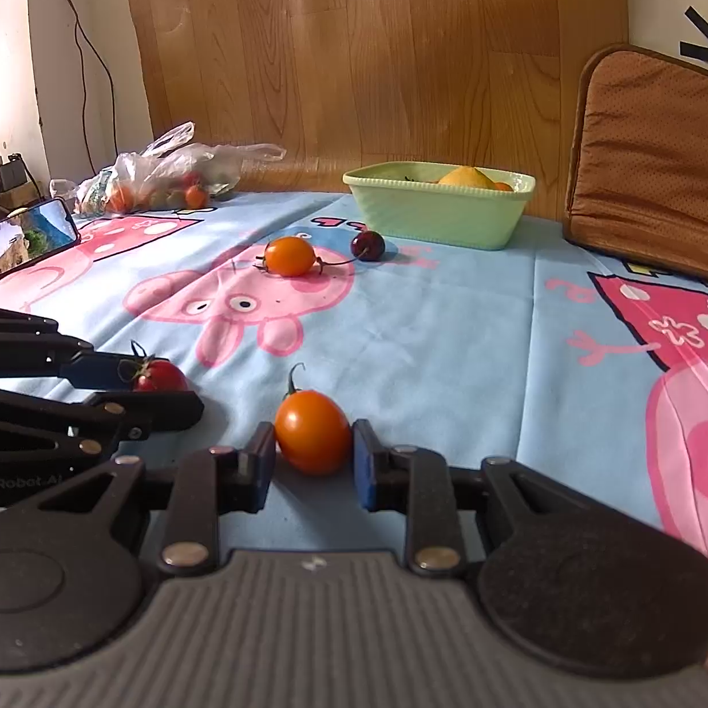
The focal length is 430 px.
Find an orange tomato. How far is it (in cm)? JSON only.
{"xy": [287, 257], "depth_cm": 29.6}
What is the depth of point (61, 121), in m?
0.658
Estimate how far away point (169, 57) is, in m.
0.595
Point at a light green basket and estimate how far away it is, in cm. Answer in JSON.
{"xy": [456, 216], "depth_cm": 32.5}
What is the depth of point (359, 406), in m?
0.182
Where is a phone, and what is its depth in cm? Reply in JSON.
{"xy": [39, 231], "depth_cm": 42.4}
